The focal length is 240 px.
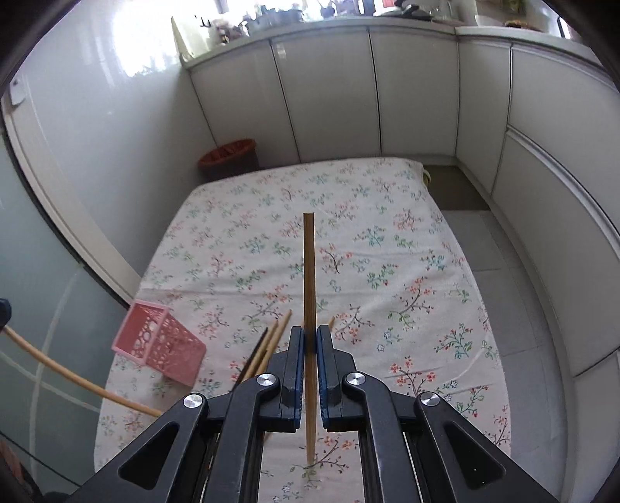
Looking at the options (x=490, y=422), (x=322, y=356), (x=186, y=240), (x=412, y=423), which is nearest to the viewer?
(x=412, y=423)

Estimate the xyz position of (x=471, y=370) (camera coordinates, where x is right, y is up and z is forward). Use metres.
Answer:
(0.185, -0.114, 0.214)

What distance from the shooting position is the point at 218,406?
0.07 metres

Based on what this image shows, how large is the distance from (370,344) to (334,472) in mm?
157

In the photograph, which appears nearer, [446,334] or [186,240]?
[446,334]

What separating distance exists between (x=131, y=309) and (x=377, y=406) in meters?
0.31

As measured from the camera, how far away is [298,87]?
0.78m

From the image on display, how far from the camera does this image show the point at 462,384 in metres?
0.21

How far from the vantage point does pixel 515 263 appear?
61.8 cm

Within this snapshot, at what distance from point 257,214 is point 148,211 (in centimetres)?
45.1

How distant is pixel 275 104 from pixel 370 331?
1014 mm

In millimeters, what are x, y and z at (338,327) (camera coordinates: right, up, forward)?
(34, -69, 292)

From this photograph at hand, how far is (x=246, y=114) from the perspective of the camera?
34.91 inches

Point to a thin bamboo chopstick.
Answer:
(309, 279)

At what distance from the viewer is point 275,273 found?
1.201 ft

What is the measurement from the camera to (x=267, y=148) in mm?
1029

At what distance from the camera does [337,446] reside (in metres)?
0.20

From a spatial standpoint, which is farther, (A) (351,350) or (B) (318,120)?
(B) (318,120)
